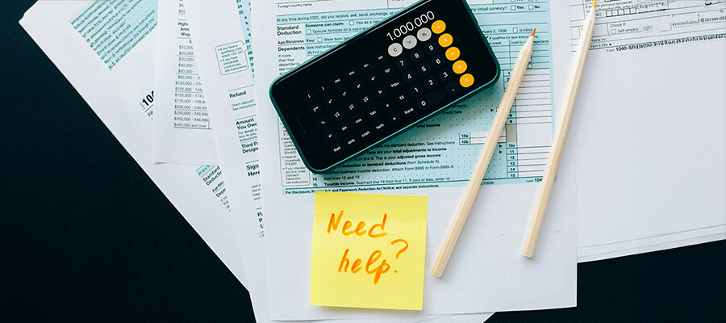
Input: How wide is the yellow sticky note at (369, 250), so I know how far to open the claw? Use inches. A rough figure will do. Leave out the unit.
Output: 3
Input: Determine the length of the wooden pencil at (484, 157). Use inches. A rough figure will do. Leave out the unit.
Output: 7
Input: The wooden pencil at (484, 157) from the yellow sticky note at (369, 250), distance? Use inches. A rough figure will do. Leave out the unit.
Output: 4
